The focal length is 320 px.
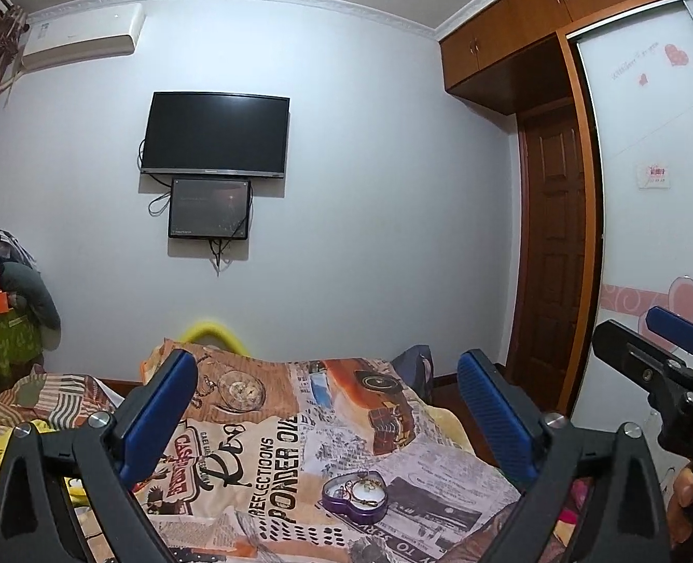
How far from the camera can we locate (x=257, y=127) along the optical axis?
1382mm

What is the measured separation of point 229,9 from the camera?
4.119ft

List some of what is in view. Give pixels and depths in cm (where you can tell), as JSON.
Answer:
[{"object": "TV", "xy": [216, 134], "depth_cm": 131.4}, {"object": "printed bedspread", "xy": [275, 447], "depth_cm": 51.8}, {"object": "wardrobe", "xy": [659, 188]}, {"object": "purple heart-shaped tin", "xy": [357, 497], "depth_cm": 39.0}, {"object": "door", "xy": [555, 261], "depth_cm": 176.9}]

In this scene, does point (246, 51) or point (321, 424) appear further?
point (246, 51)

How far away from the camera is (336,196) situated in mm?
1637

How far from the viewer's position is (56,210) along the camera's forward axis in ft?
3.60

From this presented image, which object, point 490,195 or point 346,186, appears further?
point 490,195

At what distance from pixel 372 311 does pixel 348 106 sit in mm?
1168

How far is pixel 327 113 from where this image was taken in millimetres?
1558

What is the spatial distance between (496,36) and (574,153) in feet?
2.88

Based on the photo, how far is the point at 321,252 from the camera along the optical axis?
164.8 cm

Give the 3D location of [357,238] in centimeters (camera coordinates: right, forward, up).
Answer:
(5.8, 170.8, 23.0)

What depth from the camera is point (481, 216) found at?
2014 mm

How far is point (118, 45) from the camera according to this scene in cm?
102.0

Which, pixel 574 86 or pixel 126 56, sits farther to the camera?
pixel 126 56

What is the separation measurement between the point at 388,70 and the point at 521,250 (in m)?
1.53

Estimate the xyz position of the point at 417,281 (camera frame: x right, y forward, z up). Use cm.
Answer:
(42.4, 187.9, -0.4)

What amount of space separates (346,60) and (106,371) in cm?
223.4
